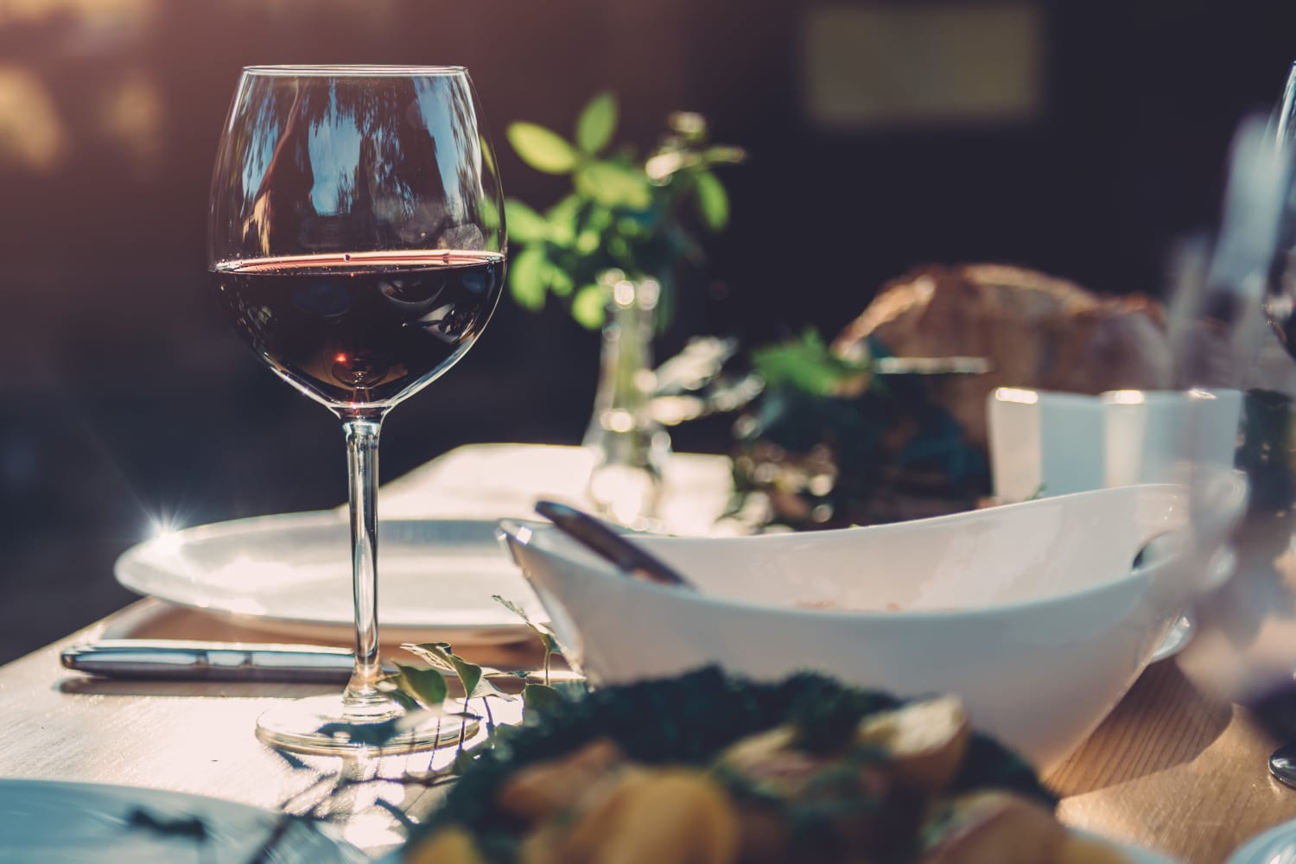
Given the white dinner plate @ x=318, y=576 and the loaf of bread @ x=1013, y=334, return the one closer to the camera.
white dinner plate

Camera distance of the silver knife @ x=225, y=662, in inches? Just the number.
31.9

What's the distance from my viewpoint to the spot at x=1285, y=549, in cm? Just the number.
70.3

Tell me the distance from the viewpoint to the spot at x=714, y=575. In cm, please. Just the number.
73.7

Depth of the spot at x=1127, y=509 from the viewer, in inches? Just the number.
28.6

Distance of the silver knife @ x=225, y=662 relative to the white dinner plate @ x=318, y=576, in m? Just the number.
0.139

